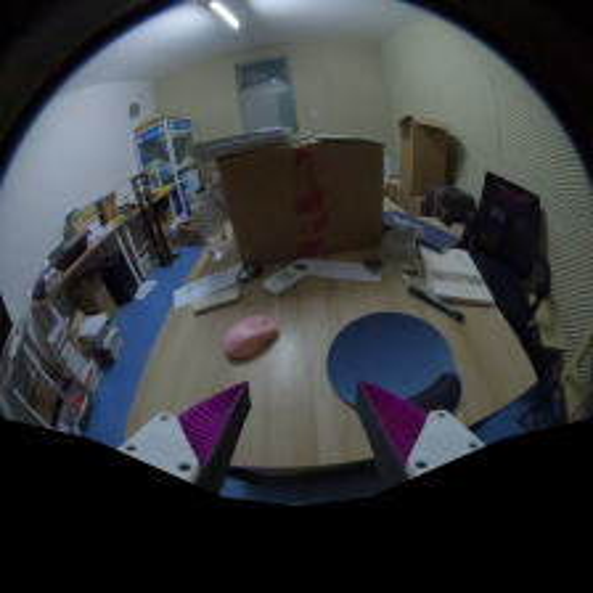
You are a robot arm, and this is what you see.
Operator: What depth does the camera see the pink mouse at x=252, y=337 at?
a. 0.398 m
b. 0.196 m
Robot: a
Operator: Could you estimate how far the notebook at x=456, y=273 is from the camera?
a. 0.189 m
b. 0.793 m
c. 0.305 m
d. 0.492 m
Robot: d
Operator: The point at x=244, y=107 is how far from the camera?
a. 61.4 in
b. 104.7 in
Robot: b
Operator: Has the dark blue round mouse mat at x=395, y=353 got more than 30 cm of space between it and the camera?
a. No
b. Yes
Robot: b
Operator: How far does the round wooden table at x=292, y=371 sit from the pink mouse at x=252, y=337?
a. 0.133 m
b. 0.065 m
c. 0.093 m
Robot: c
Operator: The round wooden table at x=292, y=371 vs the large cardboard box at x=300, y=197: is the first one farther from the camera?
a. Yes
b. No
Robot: b
